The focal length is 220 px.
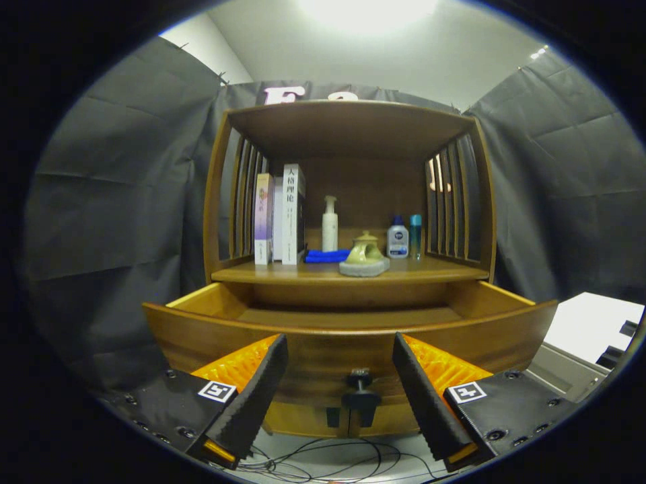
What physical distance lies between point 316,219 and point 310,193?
0.096 metres

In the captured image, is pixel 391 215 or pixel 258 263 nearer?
pixel 258 263

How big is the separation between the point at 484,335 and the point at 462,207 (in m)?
0.367

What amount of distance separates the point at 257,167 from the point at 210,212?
1.001 feet

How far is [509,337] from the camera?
149 mm

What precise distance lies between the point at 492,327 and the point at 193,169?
1.175 m

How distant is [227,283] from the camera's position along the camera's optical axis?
0.386 meters

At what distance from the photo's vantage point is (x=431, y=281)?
0.330 m

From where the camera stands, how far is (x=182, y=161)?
82.4 centimetres

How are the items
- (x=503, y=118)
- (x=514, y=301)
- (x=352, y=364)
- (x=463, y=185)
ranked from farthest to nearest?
(x=503, y=118) > (x=463, y=185) > (x=514, y=301) > (x=352, y=364)

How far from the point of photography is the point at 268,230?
1.632ft

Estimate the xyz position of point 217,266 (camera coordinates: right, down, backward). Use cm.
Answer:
(-20.3, 5.1, -38.7)

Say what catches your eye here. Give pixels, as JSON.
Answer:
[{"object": "knob", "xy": [361, 386]}]

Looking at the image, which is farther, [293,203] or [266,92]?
[266,92]

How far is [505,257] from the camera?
0.772m

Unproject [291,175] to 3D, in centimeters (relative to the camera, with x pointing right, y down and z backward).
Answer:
(-7.7, -17.8, -49.3)

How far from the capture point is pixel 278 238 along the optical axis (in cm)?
53.0

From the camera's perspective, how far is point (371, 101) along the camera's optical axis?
33.9 cm
